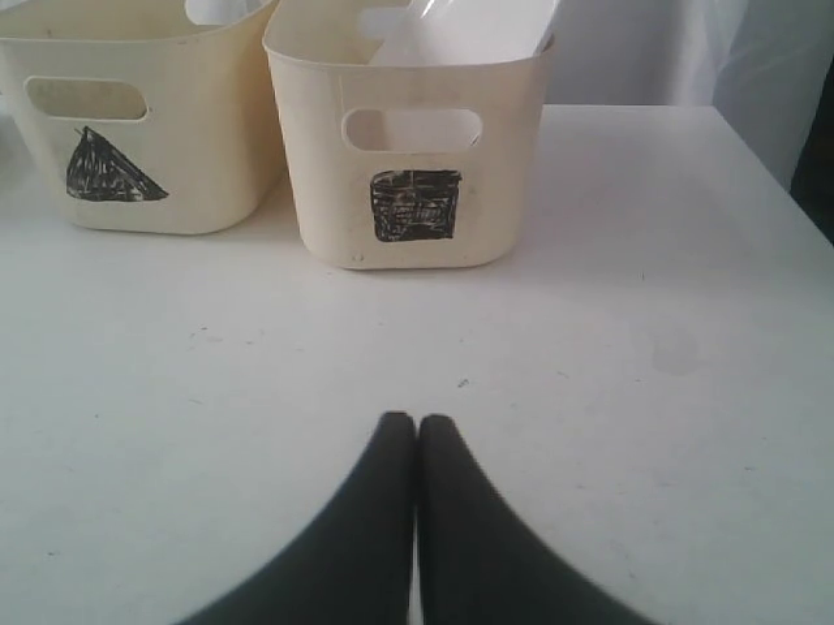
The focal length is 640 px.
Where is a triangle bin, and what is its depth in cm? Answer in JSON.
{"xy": [132, 145], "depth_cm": 42.4}
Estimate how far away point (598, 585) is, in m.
0.258
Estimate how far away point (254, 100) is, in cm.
44.8
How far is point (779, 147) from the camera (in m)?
0.760
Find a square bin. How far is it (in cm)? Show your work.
Location: (411, 182)
Edges: (283, 134), (536, 134)
Apparent size = 536 − 283 = 253 px
Real size ≈ 15.3 cm
Distance from the camera = focal length × real size / apparent size = 640 × 15.3 / 253 = 38.7 cm
